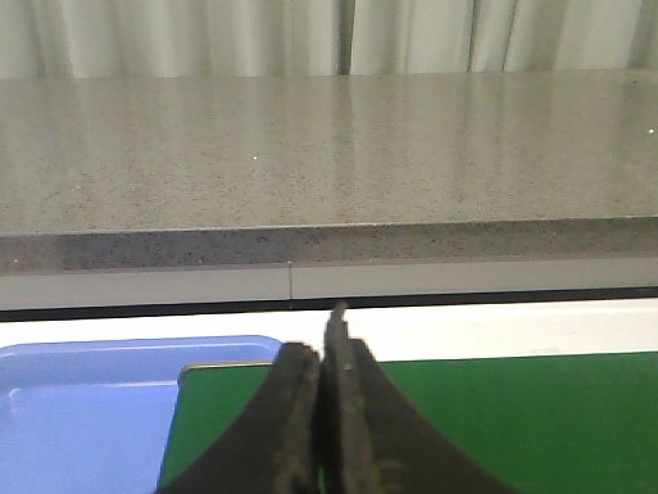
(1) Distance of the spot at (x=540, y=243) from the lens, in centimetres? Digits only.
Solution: 60.3
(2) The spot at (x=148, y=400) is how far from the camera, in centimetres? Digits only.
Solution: 51.3
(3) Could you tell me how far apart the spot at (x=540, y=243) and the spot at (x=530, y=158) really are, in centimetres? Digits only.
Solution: 16.6
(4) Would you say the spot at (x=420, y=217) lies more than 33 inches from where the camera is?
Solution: No.
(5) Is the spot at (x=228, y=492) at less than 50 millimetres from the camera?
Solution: No.
